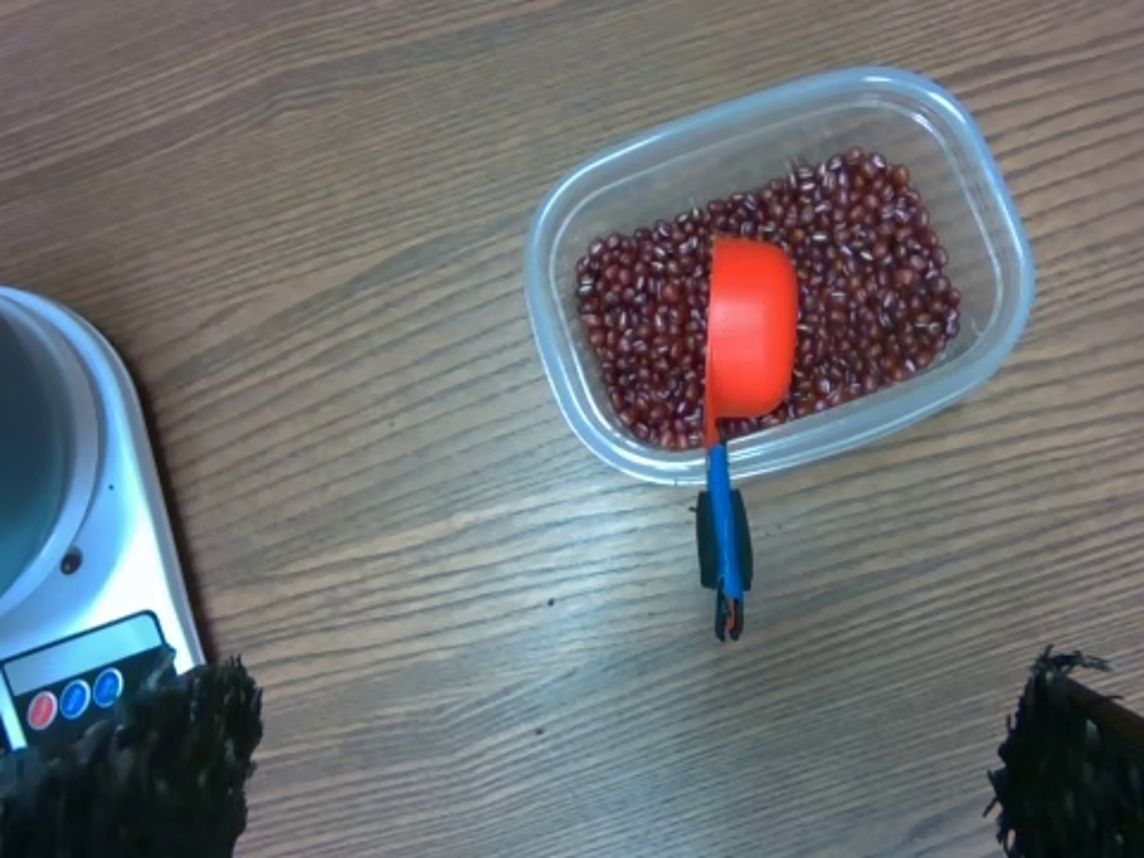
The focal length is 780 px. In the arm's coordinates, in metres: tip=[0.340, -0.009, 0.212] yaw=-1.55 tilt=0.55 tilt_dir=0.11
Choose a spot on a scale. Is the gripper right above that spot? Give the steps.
Scale: pixel (10, 689)
Going straight down, the gripper lands at: (672, 575)
Error right in the picture ≈ -0.263 m
Error up in the picture ≈ -0.049 m
Picture right, in the arm's axes = (cos(yaw), sin(yaw)) = (cos(-1.55), sin(-1.55)) = (0.021, -1.000)
Picture up, in the arm's axes = (-sin(yaw), cos(yaw)) = (1.000, 0.021)
Move = error right × picture right + error up × picture up = -0.263 × (0.021, -1.000) + (-0.049) × (1.000, 0.021) = (-0.055, 0.262) m
Goal = tip + move = (0.340, -0.009) + (-0.055, 0.262) = (0.285, 0.253) m
Length of the move = √((-0.055)² + 0.262²) = 0.268 m
Lined up (within 0.02 m)? 0.268 ≥ 0.02, so no
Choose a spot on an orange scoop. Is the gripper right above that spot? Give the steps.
Orange scoop: pixel (751, 306)
Going straight down, the gripper lands at: (672, 575)
Error right in the picture ≈ 0.027 m
Error up in the picture ≈ 0.090 m
Picture right, in the arm's axes = (cos(yaw), sin(yaw)) = (cos(-1.55), sin(-1.55)) = (0.021, -1.000)
Picture up, in the arm's axes = (-sin(yaw), cos(yaw)) = (1.000, 0.021)
Move = error right × picture right + error up × picture up = 0.027 × (0.021, -1.000) + 0.090 × (1.000, 0.021) = (0.091, -0.025) m
Goal = tip + move = (0.340, -0.009) + (0.091, -0.025) = (0.431, -0.034) m
Length of the move = √(0.091² + (-0.025)²) = 0.094 m
Lined up (within 0.02 m)? 0.094 ≥ 0.02, so no
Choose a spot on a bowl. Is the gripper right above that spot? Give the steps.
Bowl: pixel (709, 156)
Going straight down, the gripper lands at: (672, 575)
Error right in the picture ≈ 0.013 m
Error up in the picture ≈ 0.149 m
Picture right, in the arm's axes = (cos(yaw), sin(yaw)) = (cos(-1.55), sin(-1.55)) = (0.021, -1.000)
Picture up, in the arm's axes = (-sin(yaw), cos(yaw)) = (1.000, 0.021)
Move = error right × picture right + error up × picture up = 0.013 × (0.021, -1.000) + 0.149 × (1.000, 0.021) = (0.149, -0.010) m
Goal = tip + move = (0.340, -0.009) + (0.149, -0.010) = (0.489, -0.019) m
Length of the move = √(0.149² + (-0.010)²) = 0.149 m
Lined up (within 0.02 m)? 0.149 ≥ 0.02, so no
